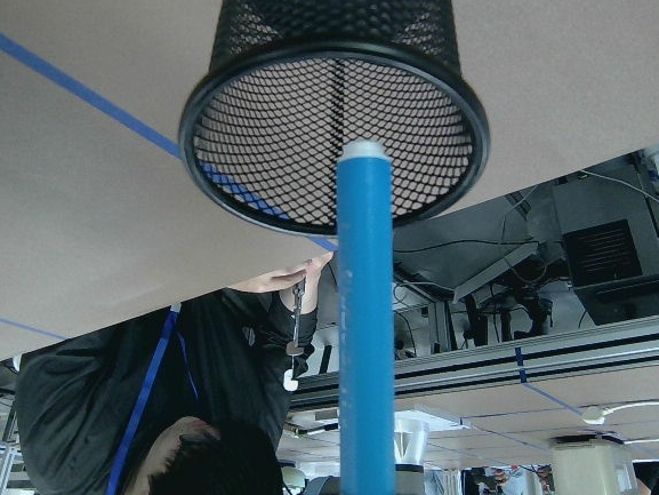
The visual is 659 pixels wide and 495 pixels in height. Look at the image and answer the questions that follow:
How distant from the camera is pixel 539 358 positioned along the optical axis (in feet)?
2.955

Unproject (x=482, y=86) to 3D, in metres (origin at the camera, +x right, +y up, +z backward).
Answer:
(0.074, 0.078, -0.256)

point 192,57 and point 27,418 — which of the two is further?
point 27,418

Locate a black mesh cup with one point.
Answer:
[332, 12]

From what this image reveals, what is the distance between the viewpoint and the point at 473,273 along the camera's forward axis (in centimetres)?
222.2

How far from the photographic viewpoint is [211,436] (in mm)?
811

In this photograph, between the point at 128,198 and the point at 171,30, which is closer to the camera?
the point at 171,30

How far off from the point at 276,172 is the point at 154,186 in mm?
177

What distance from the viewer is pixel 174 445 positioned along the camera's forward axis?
0.811 meters

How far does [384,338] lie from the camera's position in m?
0.129

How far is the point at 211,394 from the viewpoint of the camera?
0.978 m

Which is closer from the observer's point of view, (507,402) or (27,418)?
(27,418)

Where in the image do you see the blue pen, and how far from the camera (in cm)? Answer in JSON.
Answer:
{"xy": [367, 330], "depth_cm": 12.8}

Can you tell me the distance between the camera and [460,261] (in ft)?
6.938

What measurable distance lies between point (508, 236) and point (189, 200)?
1741 millimetres

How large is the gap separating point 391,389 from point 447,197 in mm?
72

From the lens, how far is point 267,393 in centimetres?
104.8

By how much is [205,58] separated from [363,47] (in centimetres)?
14.8

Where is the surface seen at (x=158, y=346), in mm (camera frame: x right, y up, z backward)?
(-312, -181, -958)
